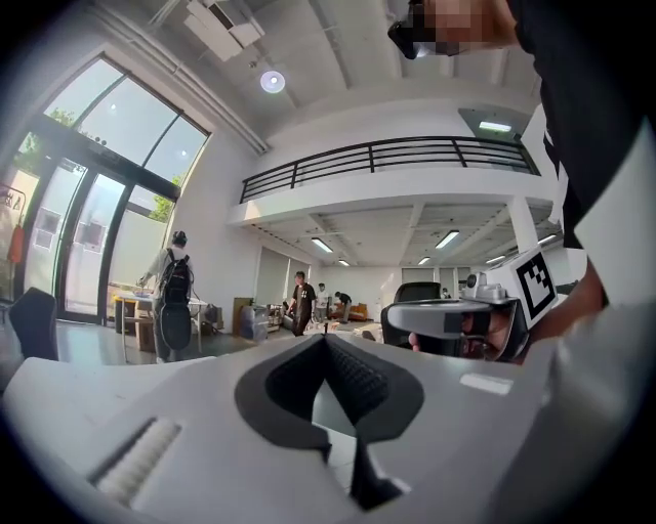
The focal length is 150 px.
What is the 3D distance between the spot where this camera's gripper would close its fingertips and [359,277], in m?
6.61

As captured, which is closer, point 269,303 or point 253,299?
point 253,299

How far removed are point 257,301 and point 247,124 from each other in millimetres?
5099

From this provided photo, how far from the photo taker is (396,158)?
88.35 inches

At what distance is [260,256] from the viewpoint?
433.7 centimetres

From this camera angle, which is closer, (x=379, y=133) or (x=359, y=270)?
(x=379, y=133)

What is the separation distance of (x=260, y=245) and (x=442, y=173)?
443.3 centimetres

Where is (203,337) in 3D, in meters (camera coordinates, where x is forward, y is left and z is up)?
(2.303, 2.289, -1.499)

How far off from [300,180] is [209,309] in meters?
3.15

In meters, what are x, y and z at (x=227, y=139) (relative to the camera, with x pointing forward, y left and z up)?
(2.955, 2.465, 3.028)

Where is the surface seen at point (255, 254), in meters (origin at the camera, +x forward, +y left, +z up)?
(4.111, 1.914, 0.118)

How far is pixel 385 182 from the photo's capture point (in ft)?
6.62

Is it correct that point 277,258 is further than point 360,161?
Yes

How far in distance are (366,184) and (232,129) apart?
149.11 inches

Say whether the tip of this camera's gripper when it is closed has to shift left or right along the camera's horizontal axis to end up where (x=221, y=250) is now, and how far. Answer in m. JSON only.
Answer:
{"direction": "left", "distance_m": 2.343}

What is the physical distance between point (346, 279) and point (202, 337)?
5.47 meters

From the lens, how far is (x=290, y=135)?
11.160ft

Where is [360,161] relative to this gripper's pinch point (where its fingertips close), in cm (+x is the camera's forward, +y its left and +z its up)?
(235.4, -63.7, 180.3)

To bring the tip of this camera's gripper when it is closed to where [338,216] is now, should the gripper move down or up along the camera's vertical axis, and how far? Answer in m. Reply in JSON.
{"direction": "up", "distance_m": 0.928}

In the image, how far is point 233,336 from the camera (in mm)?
2990

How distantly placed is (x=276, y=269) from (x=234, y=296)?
5.984 feet

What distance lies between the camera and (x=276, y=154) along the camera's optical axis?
3.60 metres

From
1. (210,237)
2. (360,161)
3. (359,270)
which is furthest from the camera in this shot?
(359,270)

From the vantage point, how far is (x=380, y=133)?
2.52 m

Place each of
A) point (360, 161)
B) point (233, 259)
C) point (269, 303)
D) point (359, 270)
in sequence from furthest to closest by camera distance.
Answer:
point (359, 270)
point (269, 303)
point (233, 259)
point (360, 161)

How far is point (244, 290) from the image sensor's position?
373.8 cm

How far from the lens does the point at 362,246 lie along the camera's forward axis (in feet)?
15.73
